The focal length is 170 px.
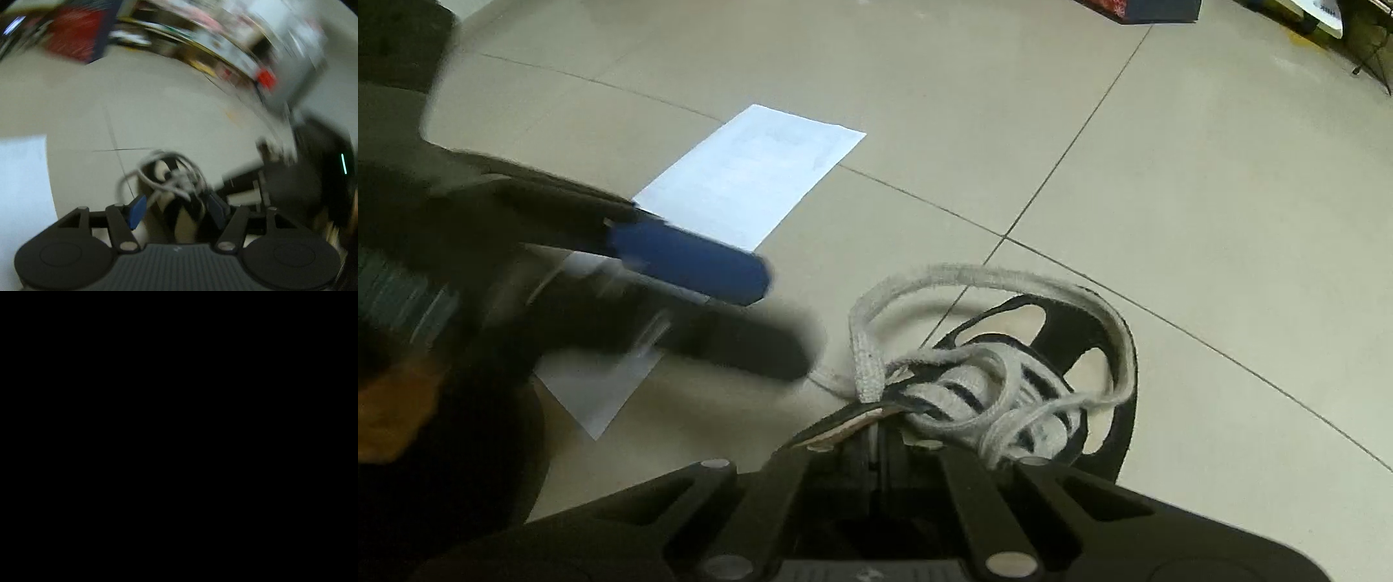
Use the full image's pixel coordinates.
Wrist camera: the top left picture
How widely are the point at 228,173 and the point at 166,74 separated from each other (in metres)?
0.614

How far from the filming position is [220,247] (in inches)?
2.38

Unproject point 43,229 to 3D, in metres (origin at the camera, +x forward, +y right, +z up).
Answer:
(0.152, -0.179, -0.095)

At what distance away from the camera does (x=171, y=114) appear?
1.673 feet

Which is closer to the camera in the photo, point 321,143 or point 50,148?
point 321,143

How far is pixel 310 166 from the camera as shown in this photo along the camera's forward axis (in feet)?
0.398

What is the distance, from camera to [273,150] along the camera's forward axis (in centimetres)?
63.0

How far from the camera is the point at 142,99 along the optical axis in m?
0.491

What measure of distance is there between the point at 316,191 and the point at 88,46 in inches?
27.54

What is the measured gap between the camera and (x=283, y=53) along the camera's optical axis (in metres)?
1.517

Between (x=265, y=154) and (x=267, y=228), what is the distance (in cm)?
65.2

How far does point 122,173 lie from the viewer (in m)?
0.284

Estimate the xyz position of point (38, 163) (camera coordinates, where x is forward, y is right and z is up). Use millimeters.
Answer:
(204, -227, -10)

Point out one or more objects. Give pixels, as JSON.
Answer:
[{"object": "tangled laces", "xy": [170, 179]}]

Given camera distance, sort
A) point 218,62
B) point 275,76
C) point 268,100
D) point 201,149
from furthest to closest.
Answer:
point 268,100
point 275,76
point 218,62
point 201,149

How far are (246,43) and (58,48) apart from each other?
1.401 meters

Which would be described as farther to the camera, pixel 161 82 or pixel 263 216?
pixel 161 82

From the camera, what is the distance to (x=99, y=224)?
85 mm
